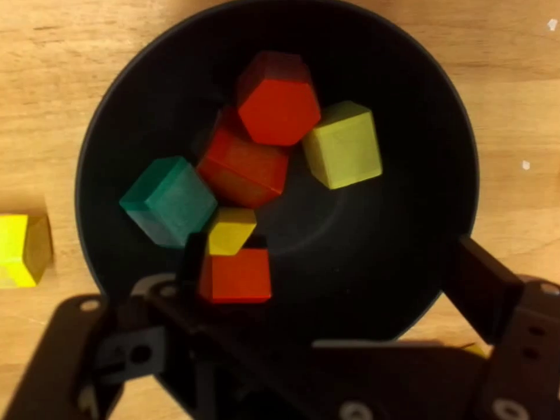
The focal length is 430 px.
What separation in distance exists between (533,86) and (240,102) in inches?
6.72

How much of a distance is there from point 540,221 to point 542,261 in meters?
0.028

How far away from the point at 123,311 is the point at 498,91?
0.232m

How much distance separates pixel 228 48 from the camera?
0.181 meters

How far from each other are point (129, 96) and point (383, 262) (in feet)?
0.472

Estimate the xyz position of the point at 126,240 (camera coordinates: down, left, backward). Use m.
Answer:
(0.014, 0.071, -0.195)

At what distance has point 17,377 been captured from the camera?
0.261 m

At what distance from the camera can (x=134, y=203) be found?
187 mm

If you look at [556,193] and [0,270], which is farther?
[556,193]

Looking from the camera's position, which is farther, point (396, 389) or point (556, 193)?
point (556, 193)

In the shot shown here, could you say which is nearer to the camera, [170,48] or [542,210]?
[170,48]

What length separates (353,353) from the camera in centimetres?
9.5

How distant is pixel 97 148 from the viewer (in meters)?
0.161

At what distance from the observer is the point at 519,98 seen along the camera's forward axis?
0.250 meters

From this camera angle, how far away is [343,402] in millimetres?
71

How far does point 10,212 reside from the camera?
0.228m

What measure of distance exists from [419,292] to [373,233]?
0.044 metres

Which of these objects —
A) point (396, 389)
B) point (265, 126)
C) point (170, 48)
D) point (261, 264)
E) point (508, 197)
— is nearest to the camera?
point (396, 389)

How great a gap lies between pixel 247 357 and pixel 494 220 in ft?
0.774

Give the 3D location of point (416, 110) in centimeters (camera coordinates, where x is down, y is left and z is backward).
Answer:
(-4.4, -6.0, -19.5)

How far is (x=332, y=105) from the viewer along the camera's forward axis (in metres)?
0.219

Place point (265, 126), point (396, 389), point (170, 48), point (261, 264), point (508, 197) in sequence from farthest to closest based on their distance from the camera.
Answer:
point (508, 197) > point (261, 264) > point (265, 126) > point (170, 48) > point (396, 389)

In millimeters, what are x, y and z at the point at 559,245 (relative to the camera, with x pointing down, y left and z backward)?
(23, -177, -285)
